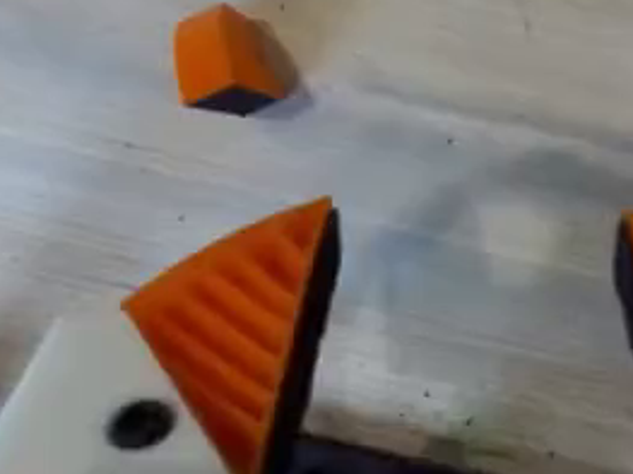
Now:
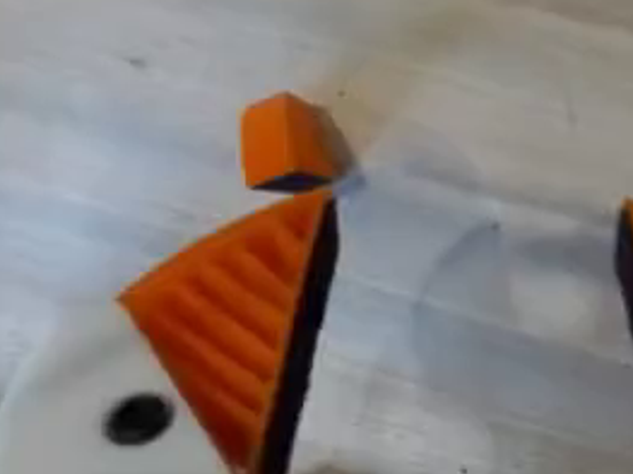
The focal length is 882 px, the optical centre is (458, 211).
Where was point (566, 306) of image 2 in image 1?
[529, 226]
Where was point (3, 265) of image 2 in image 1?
out of view
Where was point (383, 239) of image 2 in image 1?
[335, 160]
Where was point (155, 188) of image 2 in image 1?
[88, 117]
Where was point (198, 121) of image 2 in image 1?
[130, 43]
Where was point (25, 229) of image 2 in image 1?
out of view
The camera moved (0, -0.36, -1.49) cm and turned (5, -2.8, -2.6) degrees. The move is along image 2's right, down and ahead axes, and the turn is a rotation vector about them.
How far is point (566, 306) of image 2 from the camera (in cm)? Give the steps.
Match in image 1: (529, 226)
Lens distortion: small
Corrected for the turn = (529, 226) rotated by (-5, 2.8, 2.6) degrees = (571, 308)
Shift in x = 571 - 566 = 5 px, too small to triangulate
Estimated depth ≈ 40.0 cm
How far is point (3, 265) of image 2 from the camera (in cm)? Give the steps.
Match in image 1: out of view, so can't triangulate
Estimated depth ≈ 41.3 cm
